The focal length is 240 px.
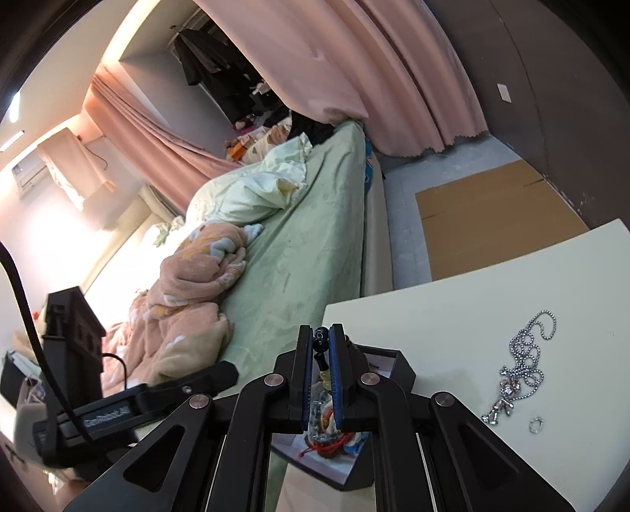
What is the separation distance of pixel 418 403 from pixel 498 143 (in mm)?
1641

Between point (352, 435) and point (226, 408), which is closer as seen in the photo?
point (226, 408)

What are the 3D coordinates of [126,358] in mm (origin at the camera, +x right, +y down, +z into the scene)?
(-601, 273, 544)

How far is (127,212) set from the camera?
1.734m

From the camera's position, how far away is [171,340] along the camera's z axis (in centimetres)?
39.2

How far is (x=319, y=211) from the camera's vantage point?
58.0cm

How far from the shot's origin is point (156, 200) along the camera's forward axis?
76.64 inches

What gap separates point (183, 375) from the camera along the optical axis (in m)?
0.343

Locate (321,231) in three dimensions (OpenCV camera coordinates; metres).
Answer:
(0.006, -0.084, 0.508)

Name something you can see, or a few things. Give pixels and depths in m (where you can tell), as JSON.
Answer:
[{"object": "box", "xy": [405, 371], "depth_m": 0.176}, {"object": "small ring", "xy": [535, 425]}, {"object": "silver chain necklace", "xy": [520, 370]}]

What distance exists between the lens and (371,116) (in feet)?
4.002

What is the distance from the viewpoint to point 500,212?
76.2 centimetres

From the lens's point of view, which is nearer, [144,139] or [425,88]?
[425,88]

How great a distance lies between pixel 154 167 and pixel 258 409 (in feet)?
7.935

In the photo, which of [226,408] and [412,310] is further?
[412,310]

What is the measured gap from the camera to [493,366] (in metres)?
0.159

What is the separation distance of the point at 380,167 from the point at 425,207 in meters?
0.621

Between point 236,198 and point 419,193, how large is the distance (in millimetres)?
931
